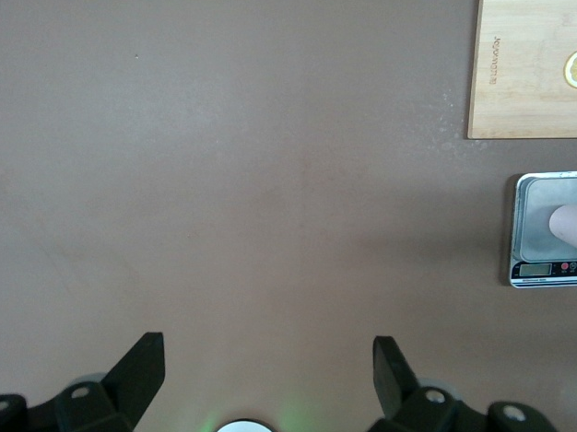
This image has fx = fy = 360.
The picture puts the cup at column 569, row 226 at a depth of 52.5 centimetres.
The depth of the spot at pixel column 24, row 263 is 66.0 centimetres.
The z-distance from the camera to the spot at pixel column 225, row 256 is 64.8 centimetres.
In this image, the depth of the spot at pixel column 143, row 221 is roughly 63.8 centimetres.
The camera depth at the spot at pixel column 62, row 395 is 11.5 centimetres.
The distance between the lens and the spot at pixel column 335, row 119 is 59.5 centimetres.
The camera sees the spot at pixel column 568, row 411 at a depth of 69.9 centimetres.
